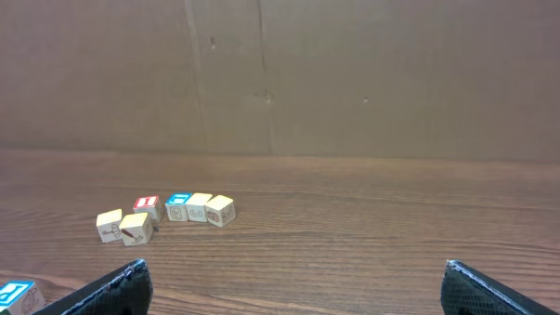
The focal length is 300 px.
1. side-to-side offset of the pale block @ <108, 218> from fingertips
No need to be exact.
Left by 0.25m
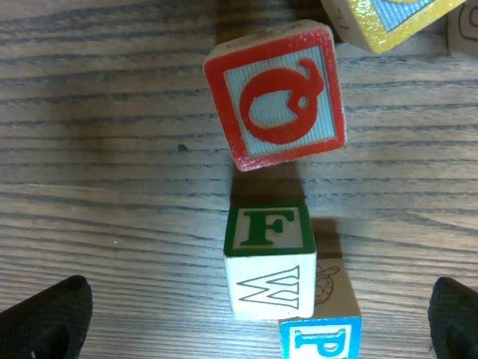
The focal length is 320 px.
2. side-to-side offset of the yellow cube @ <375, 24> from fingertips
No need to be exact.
Right by 0.03m
